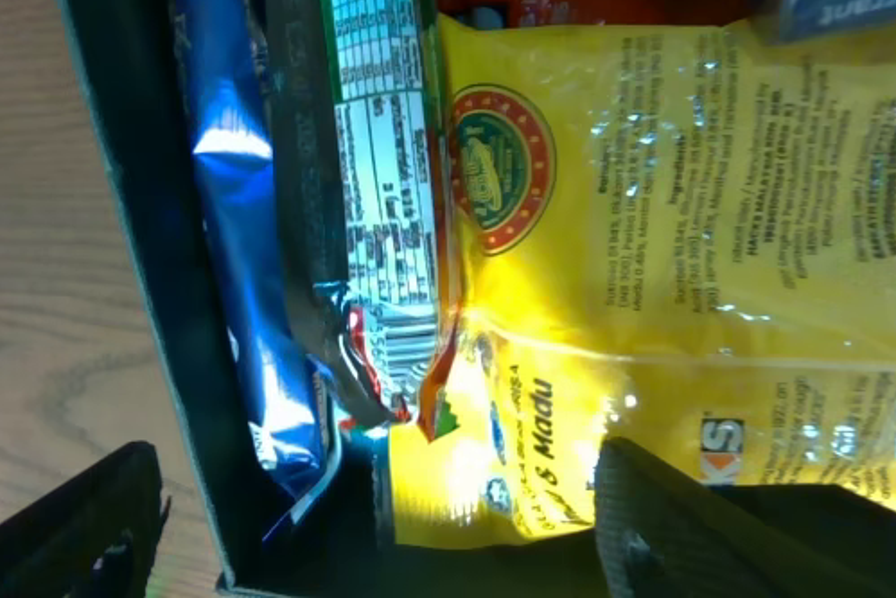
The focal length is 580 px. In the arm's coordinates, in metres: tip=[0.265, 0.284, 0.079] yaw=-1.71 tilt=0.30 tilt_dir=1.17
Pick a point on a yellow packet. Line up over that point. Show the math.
Yellow packet: at (702, 193)
Spot straight below the gripper: (460, 285)
Gap right in the image ≈ 0.045 m
Gap up in the image ≈ 0.047 m
Image right, in the arm's axes = (cos(yaw), sin(yaw)) = (cos(-1.71), sin(-1.71)) = (-0.139, -0.990)
Image up, in the arm's axes = (-sin(yaw), cos(yaw)) = (0.990, -0.139)
Move = gap right * image right + gap up * image up = 0.045 * (-0.139, -0.990) + 0.047 * (0.990, -0.139) = (0.040, -0.051) m
New position = tip + move = (0.265, 0.284) + (0.040, -0.051) = (0.305, 0.233) m
Distance to move = sqrt(0.040^2 + (-0.051)^2) = 0.065 m
Lined up to begin with (within 0.02 m)? 0.065 >= 0.02, so no
